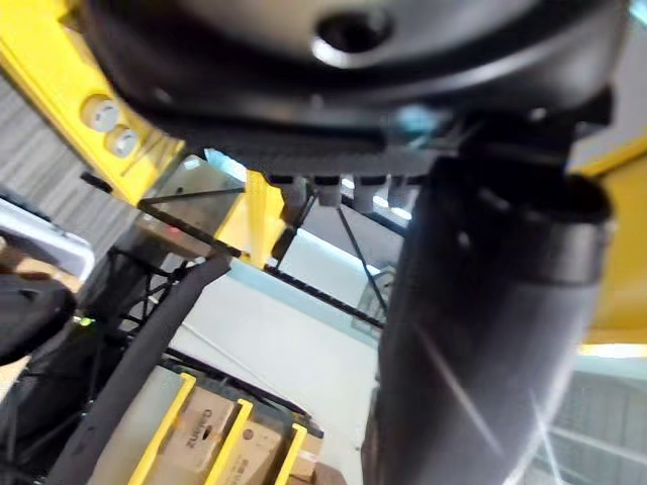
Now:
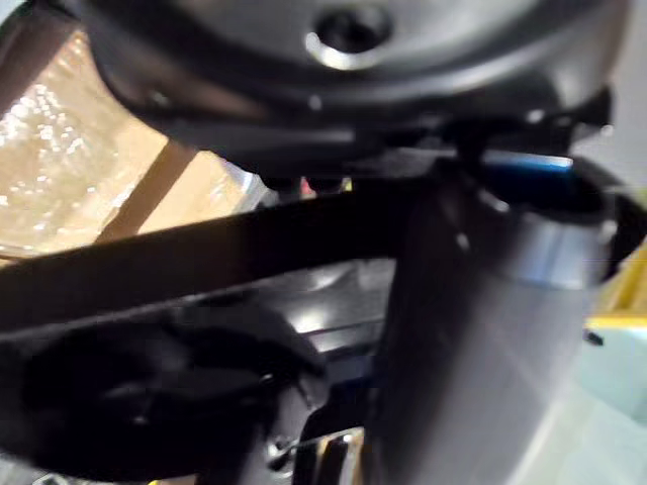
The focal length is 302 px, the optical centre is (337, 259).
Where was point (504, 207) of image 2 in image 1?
on the gripper
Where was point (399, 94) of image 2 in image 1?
moved
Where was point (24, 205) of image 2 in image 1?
out of view
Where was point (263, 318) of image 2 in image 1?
out of view
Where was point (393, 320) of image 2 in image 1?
on the gripper
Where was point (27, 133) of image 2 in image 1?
out of view
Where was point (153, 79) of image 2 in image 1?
on the gripper
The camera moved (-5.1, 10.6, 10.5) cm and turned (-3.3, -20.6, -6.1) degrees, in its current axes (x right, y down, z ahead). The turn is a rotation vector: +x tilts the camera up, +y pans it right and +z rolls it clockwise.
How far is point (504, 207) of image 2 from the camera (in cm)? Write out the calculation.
In image 1: it moves with the camera, so can't triangulate
Estimated depth: about 4.1 cm
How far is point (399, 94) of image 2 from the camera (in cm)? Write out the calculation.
In image 1: it moved, so can't triangulate
Estimated depth: about 4.5 cm
